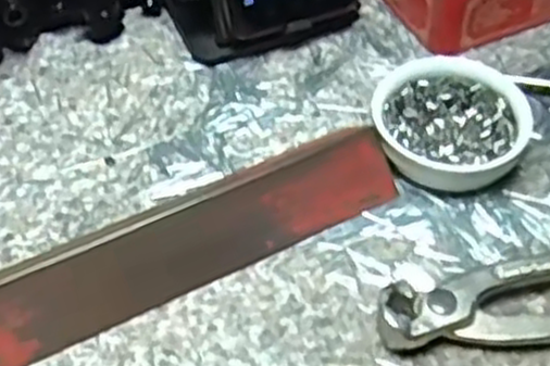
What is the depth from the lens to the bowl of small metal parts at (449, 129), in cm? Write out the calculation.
Opposite edges: (371, 120), (533, 120)
True span parallel to the image plane ≈ 7.8 cm
Span in the image = 533 − 371 = 162 px
Focal length ≈ 850 px
Distance from the camera = focal length × true span ÷ span in the image = 850 × 7.8 ÷ 162 = 40.9 cm
